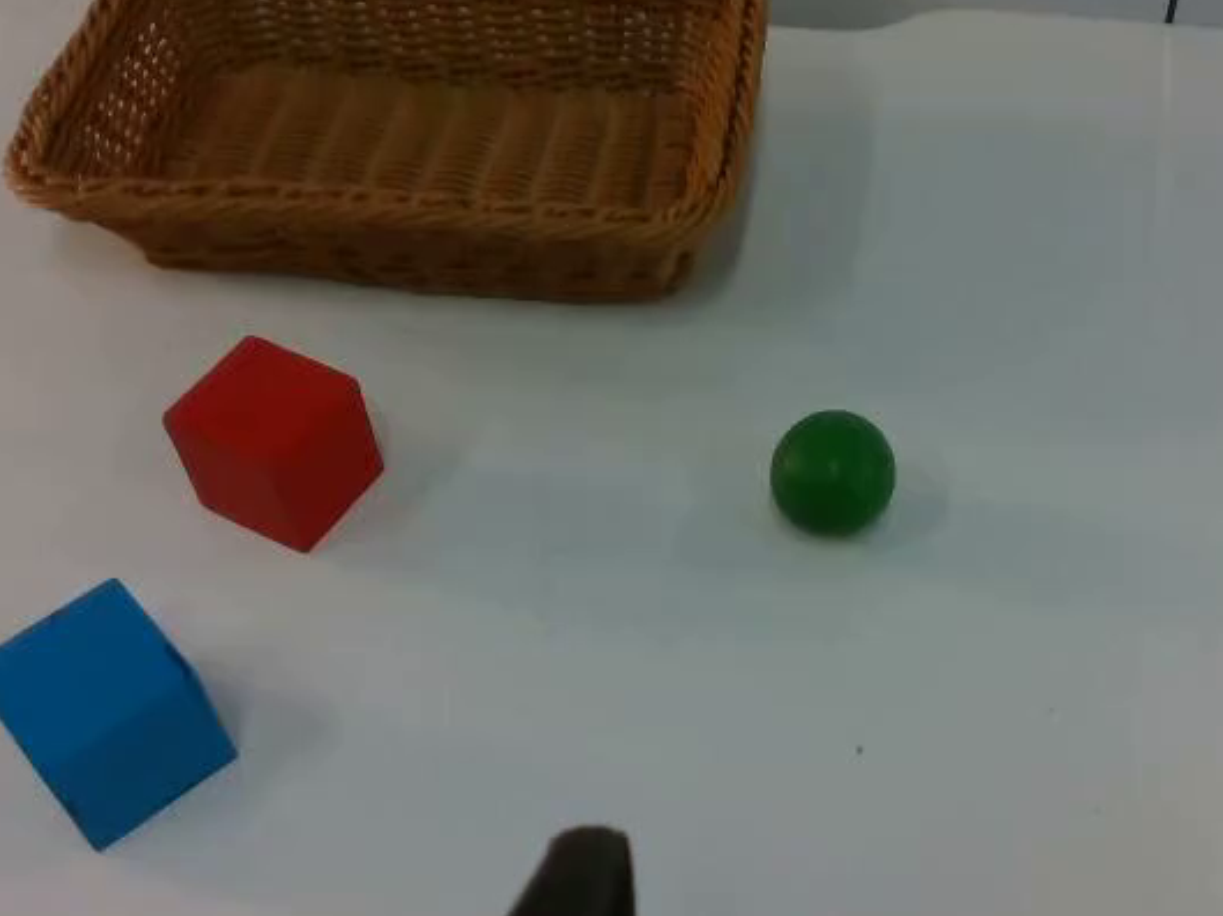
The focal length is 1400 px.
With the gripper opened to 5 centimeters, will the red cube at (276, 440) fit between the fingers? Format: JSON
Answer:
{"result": false}
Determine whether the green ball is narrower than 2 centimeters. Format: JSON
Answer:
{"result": false}
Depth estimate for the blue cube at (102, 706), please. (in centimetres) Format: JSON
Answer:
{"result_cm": 41.0}
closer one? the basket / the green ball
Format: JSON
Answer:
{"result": "green ball"}
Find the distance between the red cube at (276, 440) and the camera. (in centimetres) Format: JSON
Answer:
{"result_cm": 47.7}
